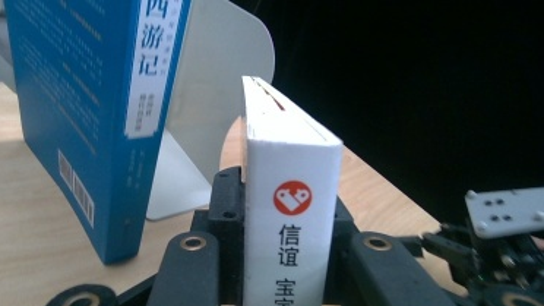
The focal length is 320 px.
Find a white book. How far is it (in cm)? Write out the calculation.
Position in the image: (293, 164)
Edges: (246, 213), (332, 213)
Apparent size = 332 − 246 = 86 px
True size ≈ 1.9 cm
Distance from the camera = focal length × true size ÷ apparent size = 320 × 1.9 ÷ 86 = 7.1 cm
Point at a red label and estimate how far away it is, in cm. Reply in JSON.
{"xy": [293, 193], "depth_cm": 6.7}
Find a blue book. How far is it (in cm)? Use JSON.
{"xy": [95, 47], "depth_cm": 16.0}
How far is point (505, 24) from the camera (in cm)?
83.8
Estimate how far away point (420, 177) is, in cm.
107.0
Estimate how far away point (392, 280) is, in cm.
6.2
